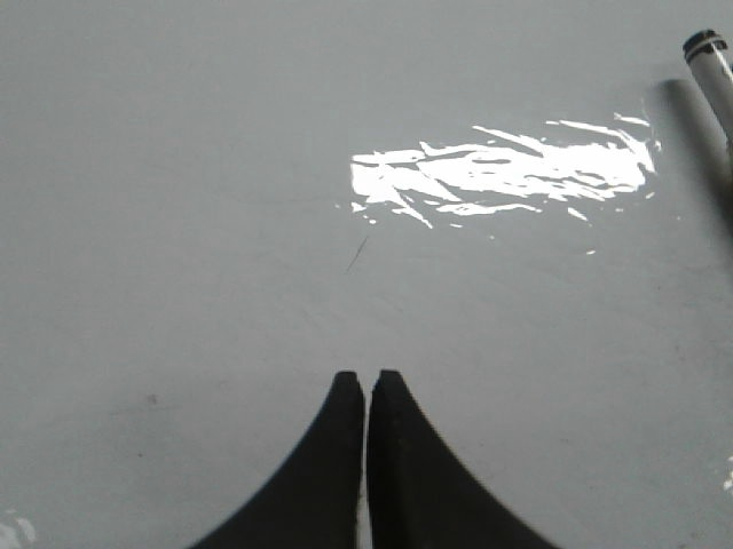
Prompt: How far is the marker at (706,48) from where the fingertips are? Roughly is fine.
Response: 21 cm

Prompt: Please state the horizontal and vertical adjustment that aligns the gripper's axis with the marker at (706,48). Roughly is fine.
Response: 14 cm to the right; 7 cm up

